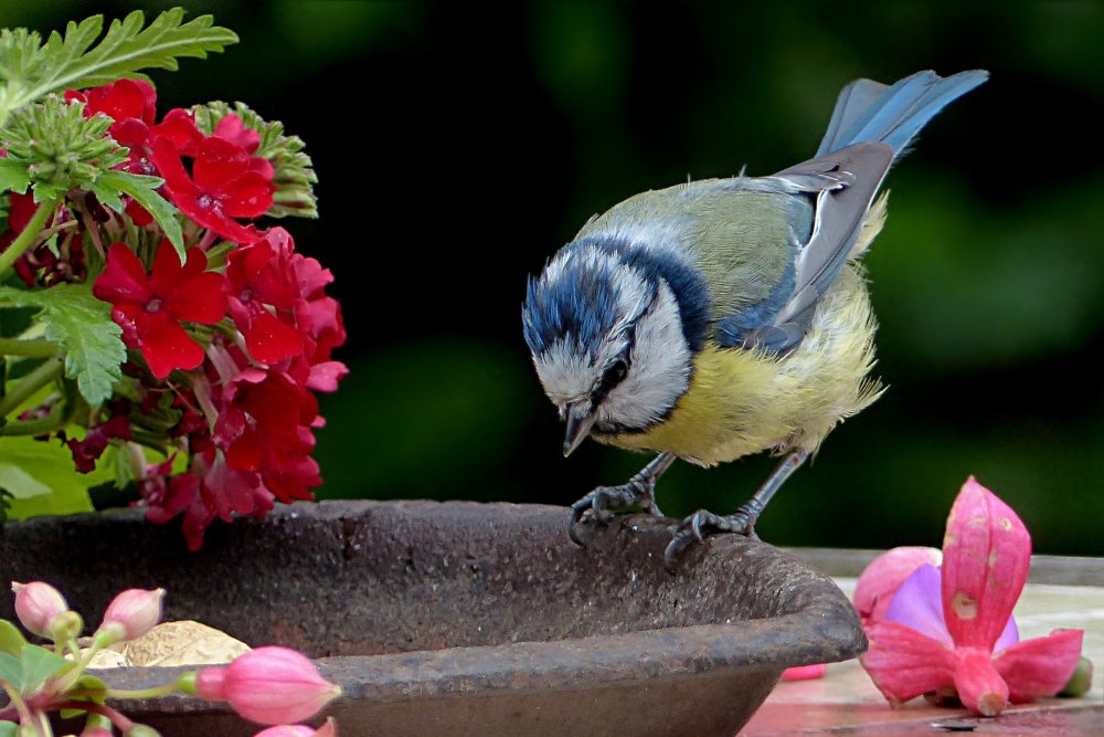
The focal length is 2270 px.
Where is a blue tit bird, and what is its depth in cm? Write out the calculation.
Position in the image: (728, 308)
Endpoints: (569, 530), (979, 70)
Size in pixels = sqrt((979 - 569)**2 + (530 - 70)**2) = 616 px
Actual size ~ 11.8 cm
Distance from the camera = focal length * actual size / size in pixels = 2270 * 11.8 / 616 = 43.5 cm
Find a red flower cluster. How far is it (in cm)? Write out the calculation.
Position in the image: (216, 322)
Endpoints: (147, 83), (250, 514)
Size in pixels = sqrt((250 - 147)**2 + (514 - 83)**2) = 443 px
Actual size ~ 6.6 cm
Distance from the camera = focal length * actual size / size in pixels = 2270 * 6.6 / 443 = 33.8 cm
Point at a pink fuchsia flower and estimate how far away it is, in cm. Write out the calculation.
Position in the image: (970, 619)
Endpoints: (959, 698), (993, 495)
Size in pixels = sqrt((993 - 959)**2 + (698 - 495)**2) = 206 px
Actual size ~ 3.2 cm
Distance from the camera = focal length * actual size / size in pixels = 2270 * 3.2 / 206 = 35.3 cm
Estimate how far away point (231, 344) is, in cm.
34.4
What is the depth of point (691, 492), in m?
0.573
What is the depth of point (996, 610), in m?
0.356
